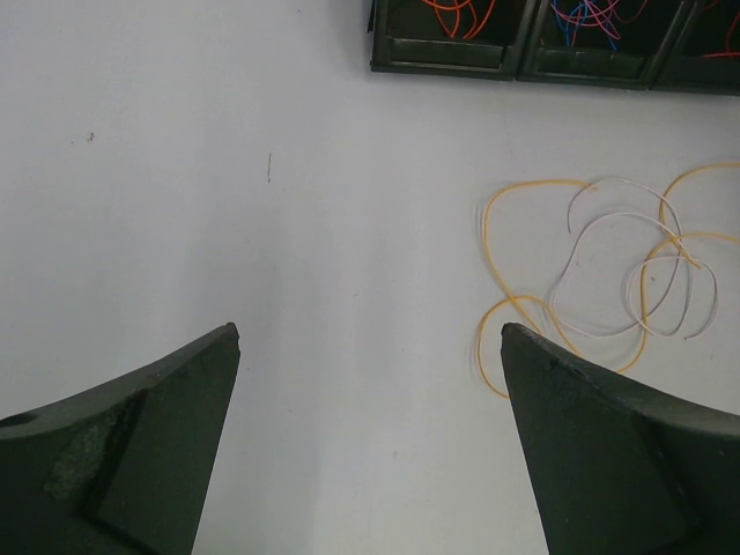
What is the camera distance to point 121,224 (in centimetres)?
34.1

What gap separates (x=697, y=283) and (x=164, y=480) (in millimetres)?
443

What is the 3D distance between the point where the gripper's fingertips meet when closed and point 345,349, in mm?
201

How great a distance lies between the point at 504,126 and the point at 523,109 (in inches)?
1.00

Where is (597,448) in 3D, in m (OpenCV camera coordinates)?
(0.043, 0.032, 0.087)

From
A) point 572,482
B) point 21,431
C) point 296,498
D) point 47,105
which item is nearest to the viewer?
point 21,431

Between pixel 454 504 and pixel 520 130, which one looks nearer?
pixel 454 504

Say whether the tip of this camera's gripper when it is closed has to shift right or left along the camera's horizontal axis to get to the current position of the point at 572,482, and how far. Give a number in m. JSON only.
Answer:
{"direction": "right", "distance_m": 0.045}

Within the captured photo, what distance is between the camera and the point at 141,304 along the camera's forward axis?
33.4cm

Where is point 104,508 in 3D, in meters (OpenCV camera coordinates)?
(-0.045, 0.038, 0.075)

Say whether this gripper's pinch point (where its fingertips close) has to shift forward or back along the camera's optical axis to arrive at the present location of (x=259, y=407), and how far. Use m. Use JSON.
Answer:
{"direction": "forward", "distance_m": 0.183}

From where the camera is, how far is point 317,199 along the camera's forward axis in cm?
36.2

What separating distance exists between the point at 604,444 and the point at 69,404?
0.101 metres

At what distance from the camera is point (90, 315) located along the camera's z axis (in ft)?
1.077

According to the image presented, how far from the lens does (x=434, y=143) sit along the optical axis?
15.03 inches

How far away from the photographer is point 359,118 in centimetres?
37.7

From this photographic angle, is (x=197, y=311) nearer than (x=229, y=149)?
Yes

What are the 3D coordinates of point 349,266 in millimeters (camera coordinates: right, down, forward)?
(-19, -12, 357)

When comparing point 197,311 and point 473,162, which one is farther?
point 473,162

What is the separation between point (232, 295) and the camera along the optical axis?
1.125 ft

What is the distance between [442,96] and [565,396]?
34.4 cm

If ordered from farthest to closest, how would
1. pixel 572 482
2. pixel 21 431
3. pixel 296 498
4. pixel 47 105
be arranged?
pixel 47 105 → pixel 296 498 → pixel 572 482 → pixel 21 431

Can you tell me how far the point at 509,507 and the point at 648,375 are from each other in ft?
0.522

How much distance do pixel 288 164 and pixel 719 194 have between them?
0.387 metres

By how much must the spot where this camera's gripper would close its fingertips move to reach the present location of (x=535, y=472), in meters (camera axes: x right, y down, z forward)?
(0.045, 0.033, -0.030)

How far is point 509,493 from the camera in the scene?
0.344 meters

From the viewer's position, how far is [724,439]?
2.20 inches
